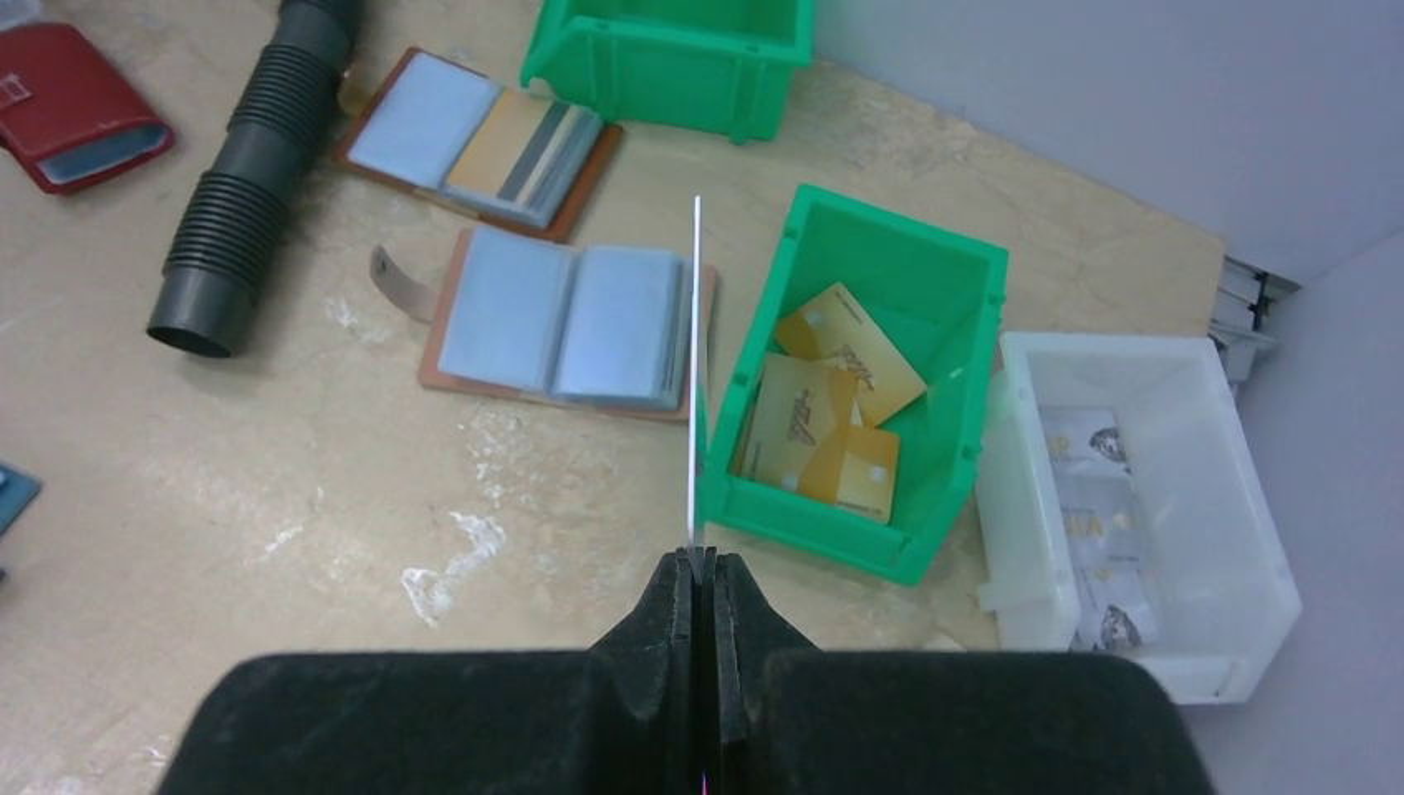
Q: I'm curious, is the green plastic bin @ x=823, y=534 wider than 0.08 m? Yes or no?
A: yes
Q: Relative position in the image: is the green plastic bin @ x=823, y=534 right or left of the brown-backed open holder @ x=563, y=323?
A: right
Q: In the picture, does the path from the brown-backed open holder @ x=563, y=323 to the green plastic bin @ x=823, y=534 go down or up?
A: down
